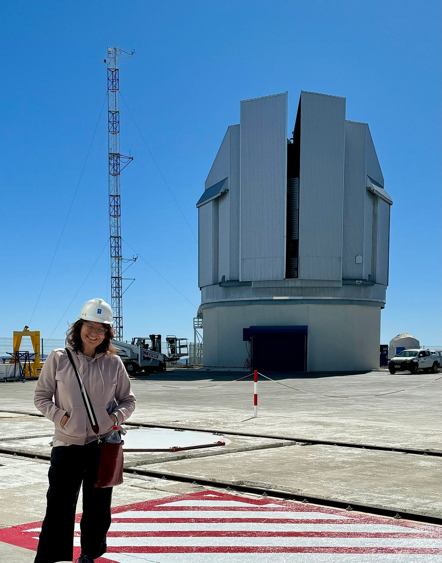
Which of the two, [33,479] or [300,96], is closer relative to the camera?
[33,479]

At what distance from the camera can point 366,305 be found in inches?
1987

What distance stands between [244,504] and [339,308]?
43.0 m

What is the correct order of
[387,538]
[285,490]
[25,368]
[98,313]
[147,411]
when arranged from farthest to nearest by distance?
[25,368] → [147,411] → [285,490] → [387,538] → [98,313]

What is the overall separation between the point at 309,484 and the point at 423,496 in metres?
1.34

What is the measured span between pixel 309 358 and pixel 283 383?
1630cm

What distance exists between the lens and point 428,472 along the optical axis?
8.68 m

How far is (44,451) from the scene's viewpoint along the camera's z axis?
10016 millimetres

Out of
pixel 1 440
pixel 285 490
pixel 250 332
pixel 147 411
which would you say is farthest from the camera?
pixel 250 332

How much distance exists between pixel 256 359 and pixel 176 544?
43.0m

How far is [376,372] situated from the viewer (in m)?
47.8

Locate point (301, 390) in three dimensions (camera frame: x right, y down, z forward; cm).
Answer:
(334, 453, 2656)

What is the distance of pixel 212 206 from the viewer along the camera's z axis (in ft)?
177

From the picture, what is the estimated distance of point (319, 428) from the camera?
43.9 ft

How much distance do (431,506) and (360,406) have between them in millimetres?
12895

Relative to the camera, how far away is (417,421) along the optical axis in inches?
597

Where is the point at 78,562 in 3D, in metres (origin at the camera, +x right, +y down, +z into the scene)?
(-1.00, 1.96, 4.47)

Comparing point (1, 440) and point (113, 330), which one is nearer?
point (113, 330)

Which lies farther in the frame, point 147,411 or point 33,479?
point 147,411

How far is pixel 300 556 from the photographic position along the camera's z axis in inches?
200

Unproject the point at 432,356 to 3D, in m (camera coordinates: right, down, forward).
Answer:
(14.49, 5.14, 43.81)

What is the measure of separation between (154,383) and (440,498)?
26417 mm

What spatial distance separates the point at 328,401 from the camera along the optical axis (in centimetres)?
2130
